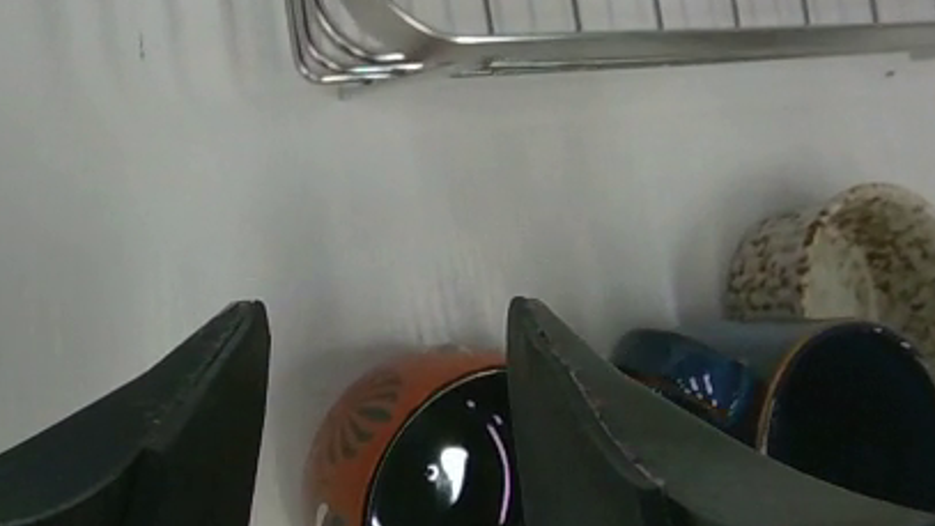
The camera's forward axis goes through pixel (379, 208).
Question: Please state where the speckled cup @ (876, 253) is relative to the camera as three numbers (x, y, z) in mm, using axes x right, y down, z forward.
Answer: 175, 16, 313

